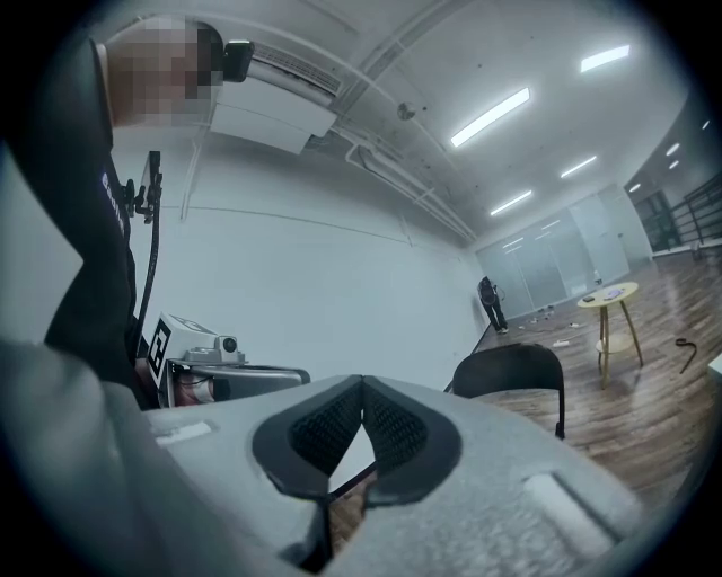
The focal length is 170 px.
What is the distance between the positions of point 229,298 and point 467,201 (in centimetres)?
522.6

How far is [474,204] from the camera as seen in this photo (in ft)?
12.868

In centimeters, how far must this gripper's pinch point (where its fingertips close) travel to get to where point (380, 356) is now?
135.8

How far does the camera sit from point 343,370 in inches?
44.03

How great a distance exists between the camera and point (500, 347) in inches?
20.32

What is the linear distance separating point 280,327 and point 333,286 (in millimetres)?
502

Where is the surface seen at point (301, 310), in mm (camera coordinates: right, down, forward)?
(-414, 131, 1086)

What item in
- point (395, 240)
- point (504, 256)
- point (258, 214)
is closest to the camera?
point (258, 214)

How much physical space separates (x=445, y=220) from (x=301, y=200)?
2.742 metres

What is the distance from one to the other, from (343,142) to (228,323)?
8.685ft

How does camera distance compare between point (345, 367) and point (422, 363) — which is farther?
point (422, 363)

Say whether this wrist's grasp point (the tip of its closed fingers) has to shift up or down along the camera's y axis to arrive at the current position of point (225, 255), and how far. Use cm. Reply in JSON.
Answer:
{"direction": "up", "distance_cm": 27.3}

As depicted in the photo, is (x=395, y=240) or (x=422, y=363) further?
(x=395, y=240)

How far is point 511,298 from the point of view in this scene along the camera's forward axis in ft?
12.874

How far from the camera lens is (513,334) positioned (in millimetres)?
2725

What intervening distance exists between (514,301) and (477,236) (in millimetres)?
2203

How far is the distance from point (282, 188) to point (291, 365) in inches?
55.61

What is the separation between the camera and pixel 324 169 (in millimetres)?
1717

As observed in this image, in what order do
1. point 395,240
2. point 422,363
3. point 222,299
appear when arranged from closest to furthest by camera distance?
1. point 222,299
2. point 422,363
3. point 395,240

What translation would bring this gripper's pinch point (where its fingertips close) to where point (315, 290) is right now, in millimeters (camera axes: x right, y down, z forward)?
(-344, -57, 1088)

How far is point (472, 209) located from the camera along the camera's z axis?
161.85 inches

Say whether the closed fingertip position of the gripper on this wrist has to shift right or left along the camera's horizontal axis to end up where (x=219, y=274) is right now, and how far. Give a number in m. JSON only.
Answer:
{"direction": "left", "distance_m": 0.850}

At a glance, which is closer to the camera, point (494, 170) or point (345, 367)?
point (345, 367)

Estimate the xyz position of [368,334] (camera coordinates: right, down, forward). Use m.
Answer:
(0.034, 0.355, 1.362)

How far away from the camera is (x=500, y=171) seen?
286.7 cm

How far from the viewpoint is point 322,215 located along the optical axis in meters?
1.458

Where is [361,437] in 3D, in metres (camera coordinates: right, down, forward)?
(-0.018, 1.041, 0.980)
